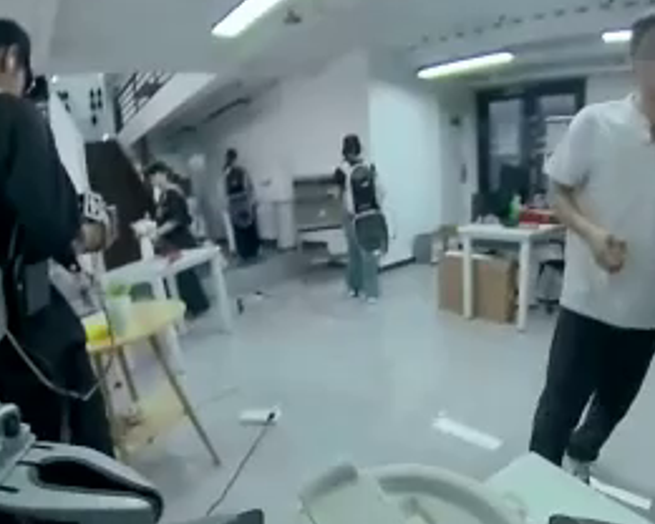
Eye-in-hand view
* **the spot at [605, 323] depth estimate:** 89 cm
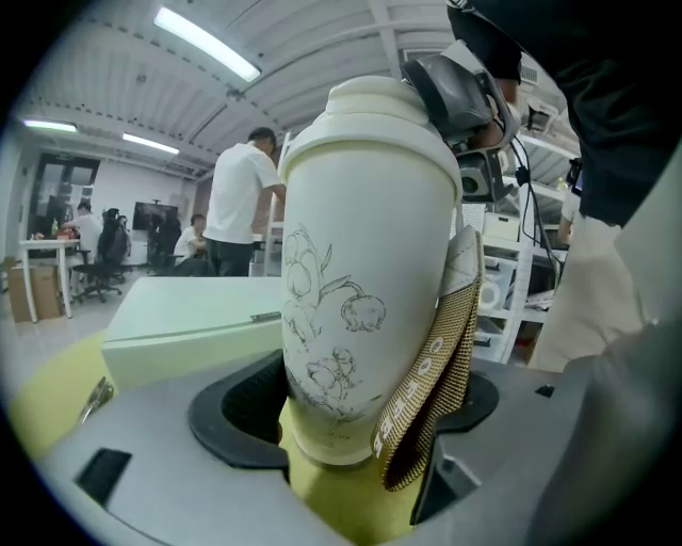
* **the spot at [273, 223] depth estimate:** 138 cm
